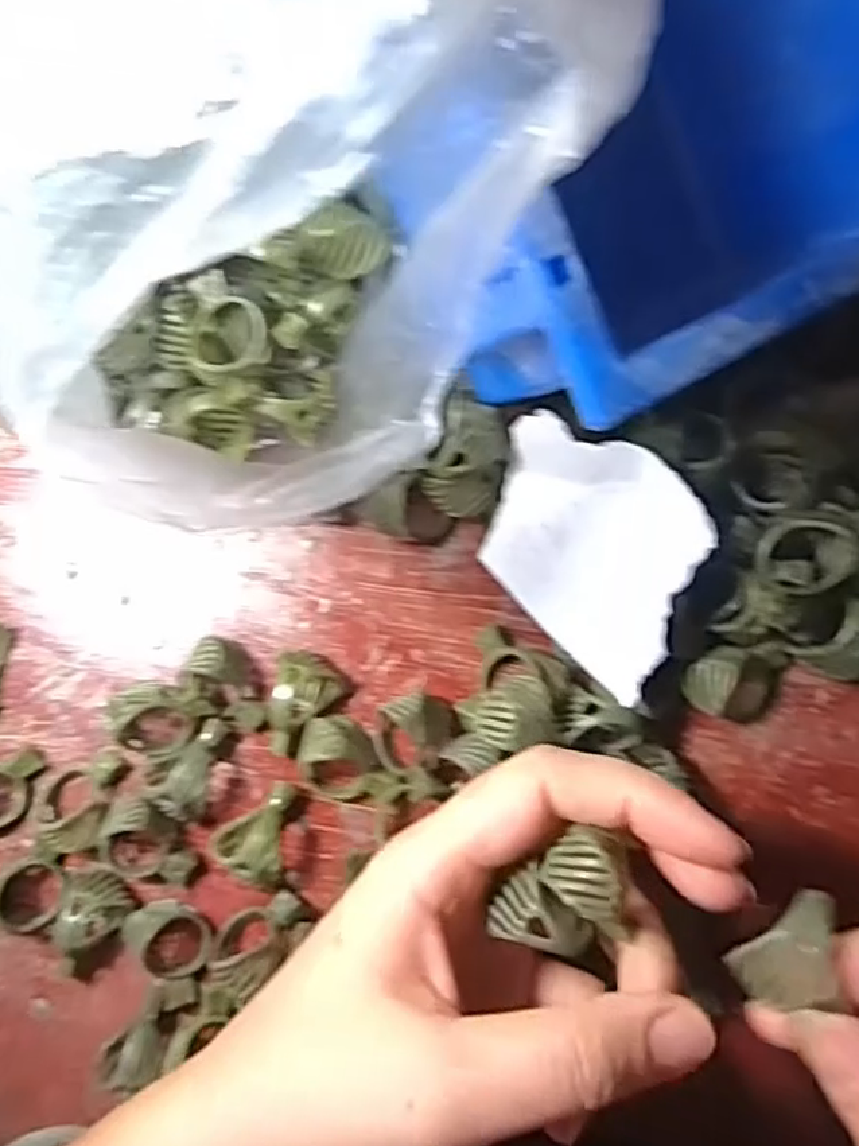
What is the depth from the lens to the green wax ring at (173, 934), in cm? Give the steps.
Edge pixels: (122, 938), (213, 938)
Real span across the view ~ 2.9 cm
Span in the image = 213 - 122 = 91 px
Focal length ~ 880 px
Distance from the camera = focal length * real span / span in the image = 880 * 2.9 / 91 = 28.0 cm
